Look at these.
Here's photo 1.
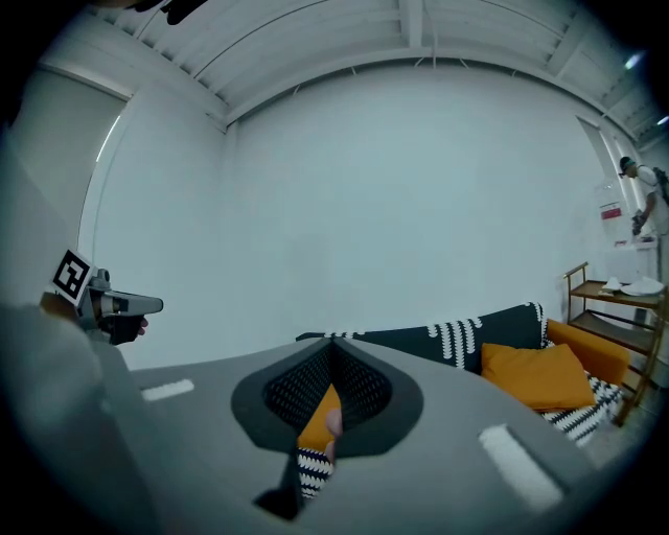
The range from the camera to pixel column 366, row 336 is 83 cm.
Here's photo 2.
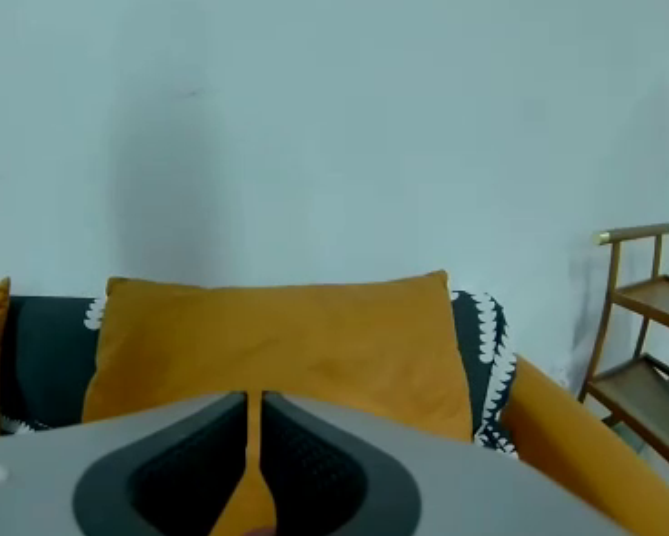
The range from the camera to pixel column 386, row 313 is 35 cm.
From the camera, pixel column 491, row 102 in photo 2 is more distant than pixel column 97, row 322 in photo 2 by 7 cm.
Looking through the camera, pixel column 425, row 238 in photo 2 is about 49 cm away.
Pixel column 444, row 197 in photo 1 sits 74 cm from the camera.
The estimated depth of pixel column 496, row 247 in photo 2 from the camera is 52 cm.
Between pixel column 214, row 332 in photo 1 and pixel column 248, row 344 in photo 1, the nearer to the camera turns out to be pixel column 214, row 332 in photo 1.
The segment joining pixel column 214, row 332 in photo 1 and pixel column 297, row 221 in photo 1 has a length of 103 cm.
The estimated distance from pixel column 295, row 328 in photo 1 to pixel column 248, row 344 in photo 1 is 54 cm.
